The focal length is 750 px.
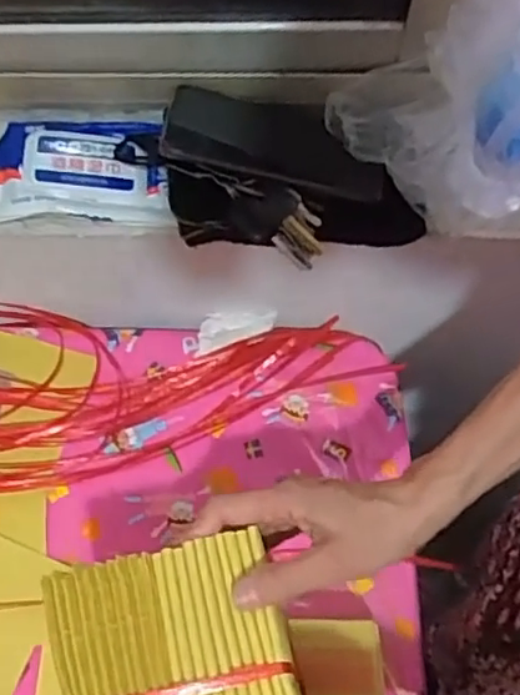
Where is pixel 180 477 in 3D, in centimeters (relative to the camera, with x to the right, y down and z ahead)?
(-6.8, 11.0, 63.4)

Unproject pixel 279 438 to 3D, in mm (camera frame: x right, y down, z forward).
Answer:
(16, 79, 654)

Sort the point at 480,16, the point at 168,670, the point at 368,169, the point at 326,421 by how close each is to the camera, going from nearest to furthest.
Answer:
1. the point at 168,670
2. the point at 480,16
3. the point at 368,169
4. the point at 326,421

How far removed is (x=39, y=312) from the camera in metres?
0.70

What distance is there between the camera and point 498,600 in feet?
1.72

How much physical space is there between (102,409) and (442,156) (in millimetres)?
344

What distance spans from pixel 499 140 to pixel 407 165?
0.07m

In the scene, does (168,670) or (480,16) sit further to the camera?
(480,16)

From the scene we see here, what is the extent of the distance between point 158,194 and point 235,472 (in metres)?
0.24

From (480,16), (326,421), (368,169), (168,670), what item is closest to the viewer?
(168,670)

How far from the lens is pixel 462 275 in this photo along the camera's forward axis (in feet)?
2.07

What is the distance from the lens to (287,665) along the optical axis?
1.344 feet

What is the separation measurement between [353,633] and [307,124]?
0.39 metres

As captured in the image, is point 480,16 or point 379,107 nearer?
point 480,16

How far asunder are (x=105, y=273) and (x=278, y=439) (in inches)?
8.18

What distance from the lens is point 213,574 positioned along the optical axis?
43.7cm

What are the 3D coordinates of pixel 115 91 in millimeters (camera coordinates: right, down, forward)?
(-117, -206, 599)

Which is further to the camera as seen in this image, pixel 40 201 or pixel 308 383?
pixel 308 383

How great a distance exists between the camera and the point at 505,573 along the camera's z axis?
541mm

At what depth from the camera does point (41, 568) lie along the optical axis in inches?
23.40

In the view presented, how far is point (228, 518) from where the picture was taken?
447mm

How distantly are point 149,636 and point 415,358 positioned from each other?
434 mm

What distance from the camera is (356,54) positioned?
1.869ft
